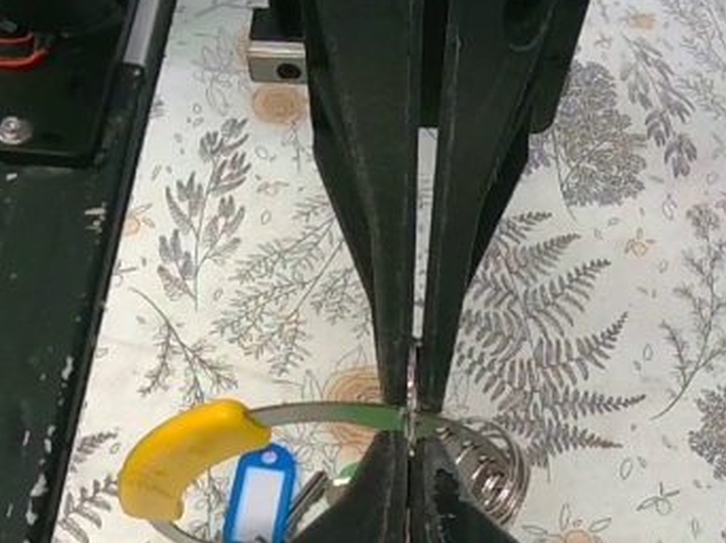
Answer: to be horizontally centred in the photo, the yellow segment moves right.
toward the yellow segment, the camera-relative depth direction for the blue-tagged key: closer
